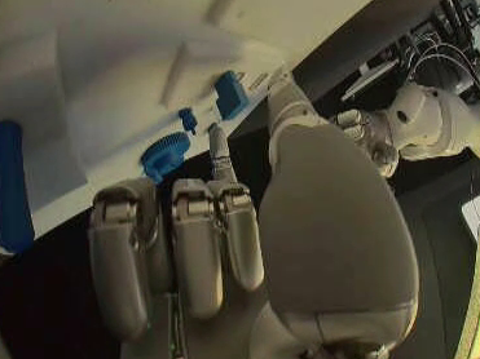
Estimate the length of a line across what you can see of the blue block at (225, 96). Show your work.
True span ≈ 2.2 cm
Edges: (216, 100), (244, 89)
Apparent span = sqrt((244 - 216)^2 + (100 - 89)^2) = 30 px
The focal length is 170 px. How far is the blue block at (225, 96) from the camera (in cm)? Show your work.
Depth = focal length * true span / apparent span = 170 * 2.2 / 30 = 12.5 cm
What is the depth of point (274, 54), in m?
0.15
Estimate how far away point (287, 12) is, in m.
0.10
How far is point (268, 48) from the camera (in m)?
0.13
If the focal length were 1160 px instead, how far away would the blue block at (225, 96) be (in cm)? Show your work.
Depth = focal length * true span / apparent span = 1160 * 2.2 / 30 = 85.1 cm
